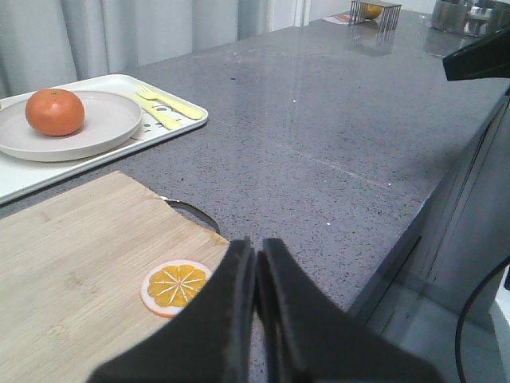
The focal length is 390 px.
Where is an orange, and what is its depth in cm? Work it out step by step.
Position in the image: (53, 111)
Opposite edges: (54, 88), (54, 135)
Size in pixels = 135 − 88 = 47 px
Physical size ≈ 6.2 cm
Depth = focal length × physical size / size in pixels = 390 × 6.2 / 47 = 51.4 cm
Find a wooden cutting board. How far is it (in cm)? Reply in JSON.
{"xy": [78, 251], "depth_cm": 34.8}
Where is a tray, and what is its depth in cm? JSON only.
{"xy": [24, 175], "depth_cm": 46.4}
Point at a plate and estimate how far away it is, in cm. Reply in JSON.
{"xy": [112, 115], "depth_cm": 60.9}
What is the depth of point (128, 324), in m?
0.289
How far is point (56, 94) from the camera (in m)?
0.523
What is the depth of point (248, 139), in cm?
57.7
